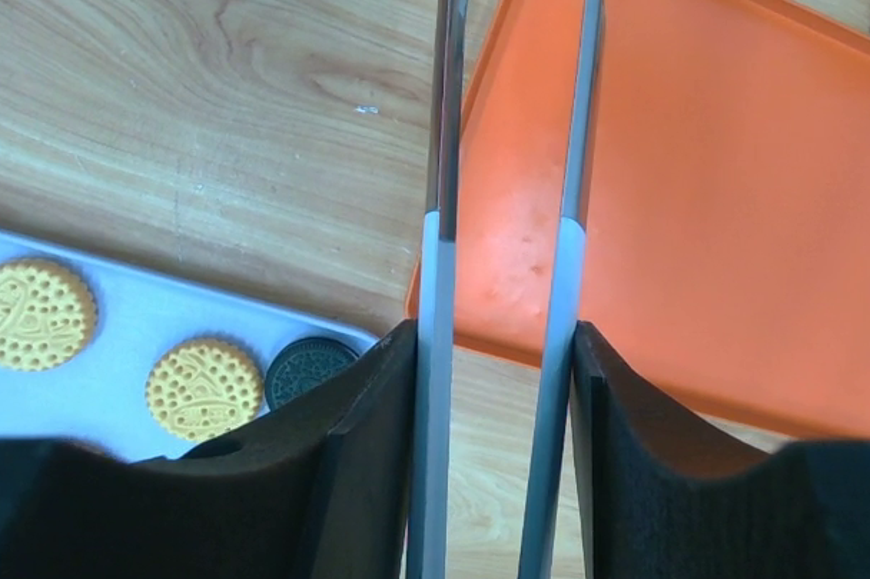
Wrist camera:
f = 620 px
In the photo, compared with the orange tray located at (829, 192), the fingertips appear lower.
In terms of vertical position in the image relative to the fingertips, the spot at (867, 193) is further up.
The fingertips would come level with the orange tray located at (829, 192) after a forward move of 15.2 centimeters.
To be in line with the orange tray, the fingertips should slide 16.6 centimeters to the right.
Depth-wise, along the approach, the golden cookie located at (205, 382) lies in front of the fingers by 5.1 centimeters.
